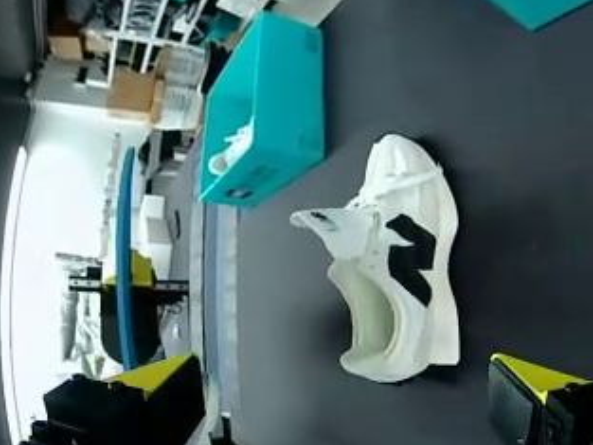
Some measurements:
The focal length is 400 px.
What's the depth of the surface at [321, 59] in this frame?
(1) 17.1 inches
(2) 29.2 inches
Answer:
2
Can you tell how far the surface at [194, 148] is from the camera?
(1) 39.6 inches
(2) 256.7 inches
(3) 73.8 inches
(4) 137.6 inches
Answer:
3
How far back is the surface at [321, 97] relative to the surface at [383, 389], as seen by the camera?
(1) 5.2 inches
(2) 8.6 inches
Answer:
2
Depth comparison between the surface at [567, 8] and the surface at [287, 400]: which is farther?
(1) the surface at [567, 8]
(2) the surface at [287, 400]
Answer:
2
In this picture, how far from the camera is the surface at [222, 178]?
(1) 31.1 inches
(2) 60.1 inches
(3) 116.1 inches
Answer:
1
